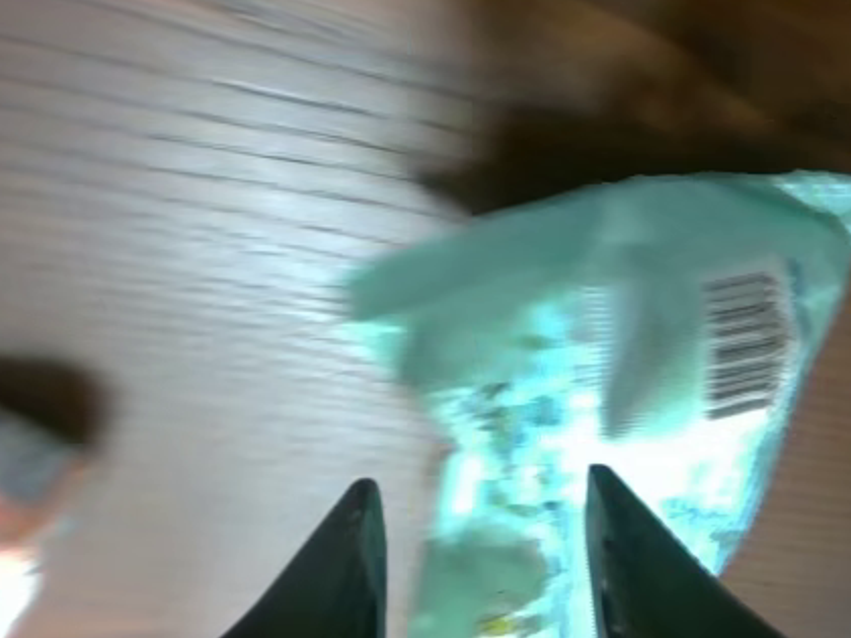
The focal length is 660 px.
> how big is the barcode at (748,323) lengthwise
0.8 inches
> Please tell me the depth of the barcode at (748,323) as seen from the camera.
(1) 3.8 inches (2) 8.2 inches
(1)
